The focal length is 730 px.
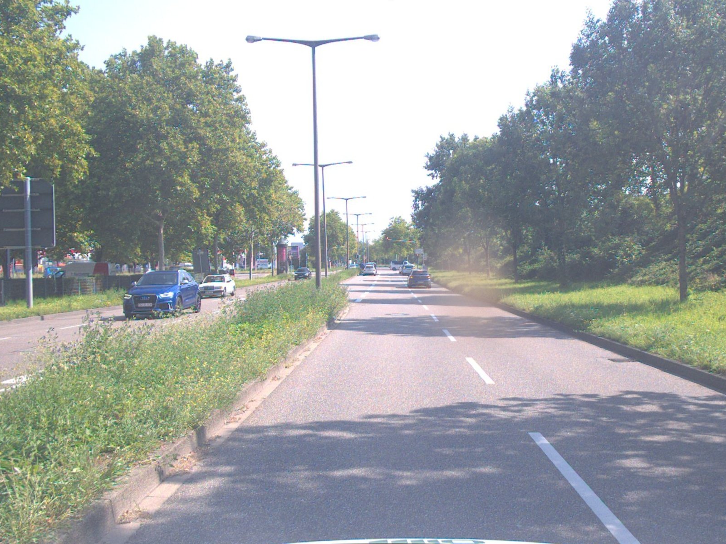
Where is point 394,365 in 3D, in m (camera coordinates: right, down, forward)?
(0.51, 1.41, 11.65)

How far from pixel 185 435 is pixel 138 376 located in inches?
56.1

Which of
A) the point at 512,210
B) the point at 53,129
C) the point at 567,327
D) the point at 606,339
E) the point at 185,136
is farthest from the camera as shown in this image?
the point at 185,136

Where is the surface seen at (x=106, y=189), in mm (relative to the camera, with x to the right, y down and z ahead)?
(-14648, -4506, 42431)

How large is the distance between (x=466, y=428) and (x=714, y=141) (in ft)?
56.6

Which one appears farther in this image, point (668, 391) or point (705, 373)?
point (705, 373)

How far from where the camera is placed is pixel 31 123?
24.7 metres

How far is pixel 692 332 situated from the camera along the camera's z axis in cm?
1223

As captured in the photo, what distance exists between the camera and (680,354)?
1149cm

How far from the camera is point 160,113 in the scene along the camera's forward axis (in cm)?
4204

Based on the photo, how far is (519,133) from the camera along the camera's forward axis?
34.2m

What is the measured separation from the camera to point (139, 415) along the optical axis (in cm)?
609

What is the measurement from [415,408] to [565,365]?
4472mm

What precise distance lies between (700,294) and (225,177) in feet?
106

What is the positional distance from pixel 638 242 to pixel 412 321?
21.3m

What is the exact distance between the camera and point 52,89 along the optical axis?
71.4 ft

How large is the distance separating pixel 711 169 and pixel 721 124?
1.38 metres

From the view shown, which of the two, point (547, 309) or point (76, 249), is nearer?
point (547, 309)

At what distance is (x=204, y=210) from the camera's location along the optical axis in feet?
176

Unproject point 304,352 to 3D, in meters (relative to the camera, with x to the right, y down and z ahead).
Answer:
(-1.05, 1.38, 13.18)

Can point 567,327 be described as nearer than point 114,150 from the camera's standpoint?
Yes

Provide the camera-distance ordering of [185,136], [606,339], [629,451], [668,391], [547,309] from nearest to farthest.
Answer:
[629,451] → [668,391] → [606,339] → [547,309] → [185,136]

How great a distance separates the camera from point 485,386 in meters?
9.57
